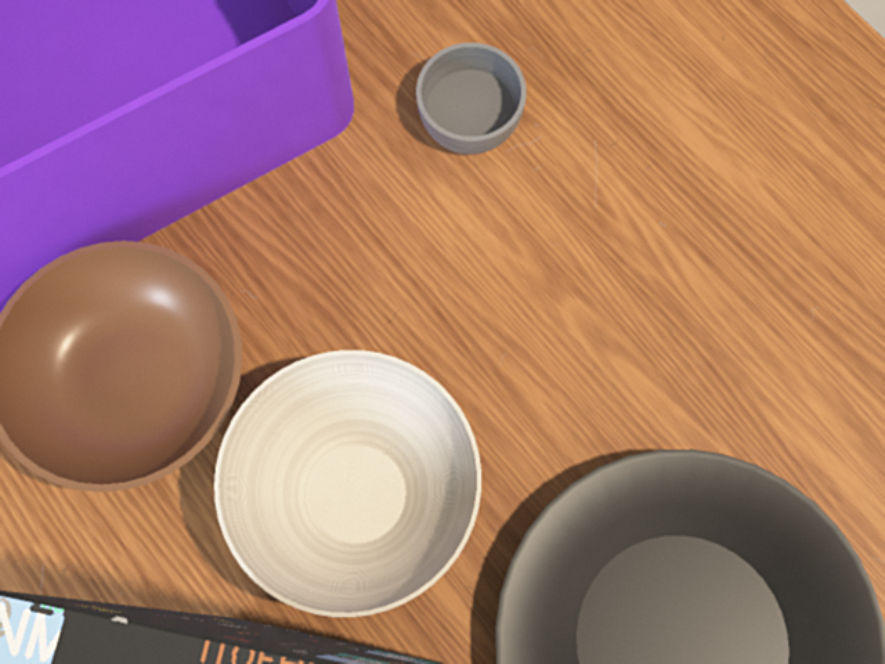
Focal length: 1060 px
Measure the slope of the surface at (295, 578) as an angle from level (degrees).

57 degrees.

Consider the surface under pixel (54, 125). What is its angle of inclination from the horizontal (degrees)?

0 degrees.

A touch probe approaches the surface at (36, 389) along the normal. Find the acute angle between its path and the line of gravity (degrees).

42 degrees.

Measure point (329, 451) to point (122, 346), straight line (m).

0.104 m.

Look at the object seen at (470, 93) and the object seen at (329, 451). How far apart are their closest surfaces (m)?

0.113 m.

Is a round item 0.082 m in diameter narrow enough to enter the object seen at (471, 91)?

Nope.

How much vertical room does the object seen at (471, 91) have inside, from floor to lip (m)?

0.017 m.

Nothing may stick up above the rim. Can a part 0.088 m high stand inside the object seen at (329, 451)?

Nope.

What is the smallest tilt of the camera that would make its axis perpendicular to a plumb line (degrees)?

74 degrees.

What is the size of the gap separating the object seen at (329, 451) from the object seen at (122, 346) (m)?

0.011 m.

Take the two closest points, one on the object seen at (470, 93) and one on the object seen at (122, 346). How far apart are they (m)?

0.119 m.

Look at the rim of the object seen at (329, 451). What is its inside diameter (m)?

0.099 m.

